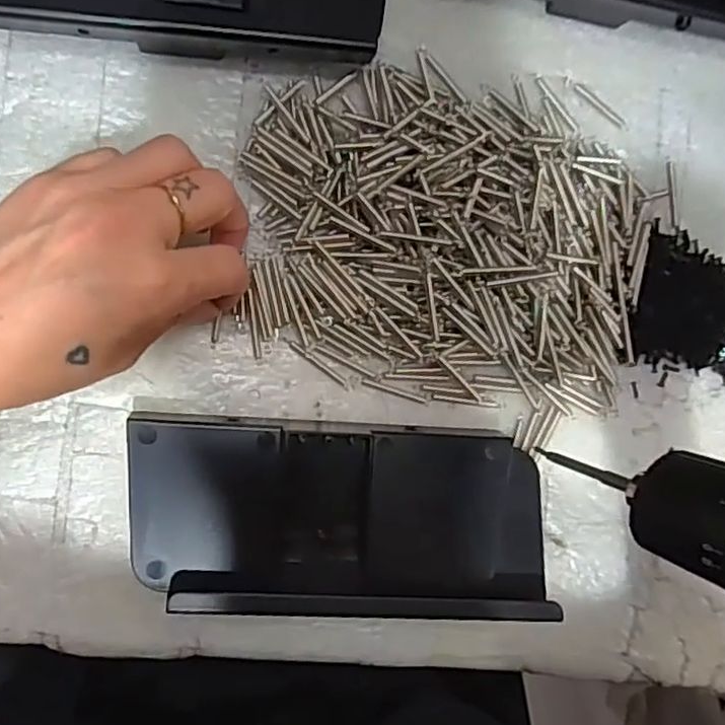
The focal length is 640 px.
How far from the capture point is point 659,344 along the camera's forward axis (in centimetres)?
33.3

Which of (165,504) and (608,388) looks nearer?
(165,504)

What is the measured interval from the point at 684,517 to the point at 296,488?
0.143 meters

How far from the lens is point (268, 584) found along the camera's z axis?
0.867ft

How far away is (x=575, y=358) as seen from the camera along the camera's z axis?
31.8 centimetres

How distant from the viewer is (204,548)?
0.851 ft

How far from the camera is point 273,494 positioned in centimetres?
26.9

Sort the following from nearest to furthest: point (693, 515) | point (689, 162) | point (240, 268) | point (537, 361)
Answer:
1. point (693, 515)
2. point (240, 268)
3. point (537, 361)
4. point (689, 162)

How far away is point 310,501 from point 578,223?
0.177 metres

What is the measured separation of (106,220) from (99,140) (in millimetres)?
96

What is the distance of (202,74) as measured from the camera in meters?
0.289

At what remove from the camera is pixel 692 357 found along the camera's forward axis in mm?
335

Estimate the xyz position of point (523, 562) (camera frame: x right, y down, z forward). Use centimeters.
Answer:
(7.1, 9.2, 30.0)

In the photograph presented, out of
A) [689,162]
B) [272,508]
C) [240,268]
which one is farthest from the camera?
[689,162]

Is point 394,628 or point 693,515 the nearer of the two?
point 693,515

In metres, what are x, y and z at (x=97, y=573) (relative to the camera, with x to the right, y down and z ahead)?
(-0.115, 0.092, 0.260)

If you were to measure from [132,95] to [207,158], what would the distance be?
4.3cm

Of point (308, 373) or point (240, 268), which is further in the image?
point (308, 373)

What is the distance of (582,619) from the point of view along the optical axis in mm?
314

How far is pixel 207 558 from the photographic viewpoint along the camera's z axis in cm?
25.9

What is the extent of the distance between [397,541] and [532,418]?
0.090 metres

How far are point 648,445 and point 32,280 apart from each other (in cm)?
28.7

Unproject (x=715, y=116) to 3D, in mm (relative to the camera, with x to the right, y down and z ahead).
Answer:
(173, -122, 354)
